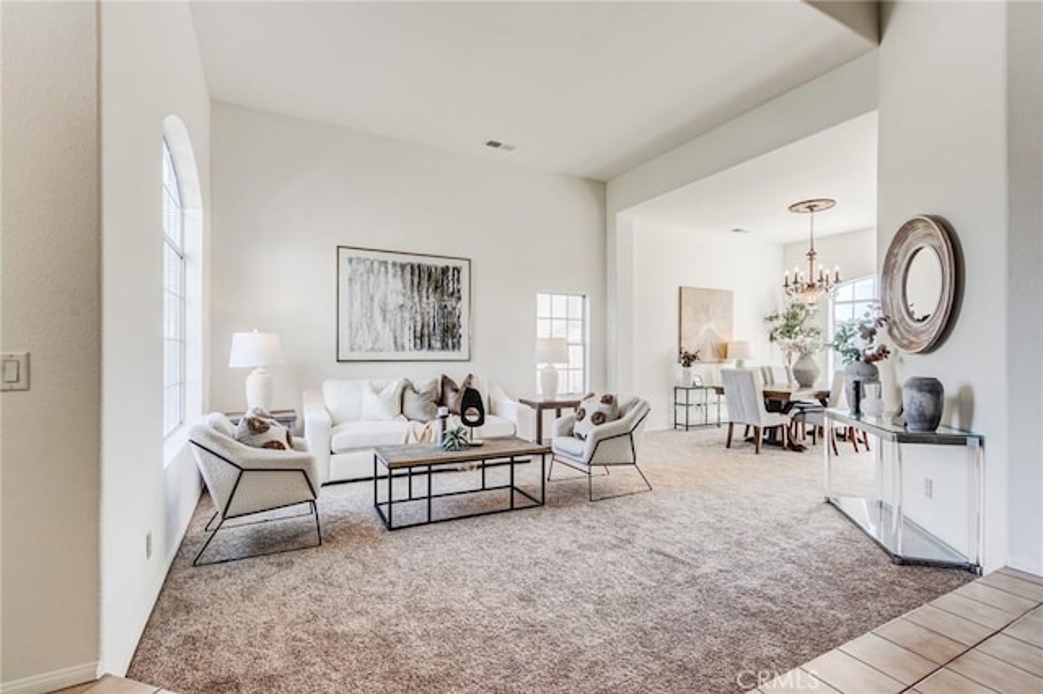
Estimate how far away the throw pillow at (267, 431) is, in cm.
313.3
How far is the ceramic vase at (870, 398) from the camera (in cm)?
343.0
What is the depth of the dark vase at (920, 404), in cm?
289.5
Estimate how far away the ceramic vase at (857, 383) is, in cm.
357.0
